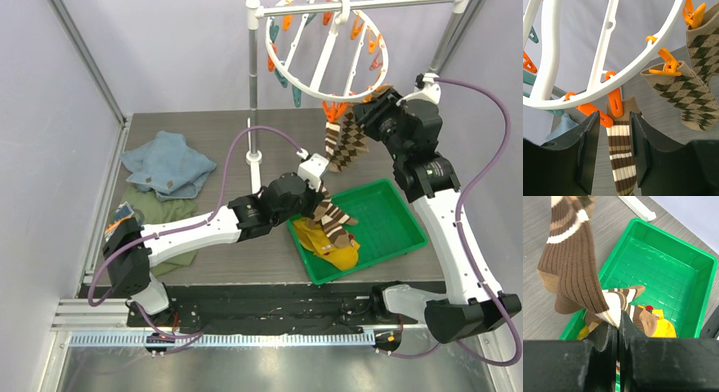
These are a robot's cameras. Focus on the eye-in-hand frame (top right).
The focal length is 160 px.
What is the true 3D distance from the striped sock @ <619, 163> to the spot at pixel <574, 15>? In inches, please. 18.6 inches.
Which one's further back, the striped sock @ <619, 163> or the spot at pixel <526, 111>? The spot at pixel <526, 111>.
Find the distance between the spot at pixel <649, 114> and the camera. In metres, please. 0.584 metres.
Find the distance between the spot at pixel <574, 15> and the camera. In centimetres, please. 49.9 centimetres.
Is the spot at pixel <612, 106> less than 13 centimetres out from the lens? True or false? False.
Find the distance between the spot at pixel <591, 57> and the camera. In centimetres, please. 65.9 centimetres.
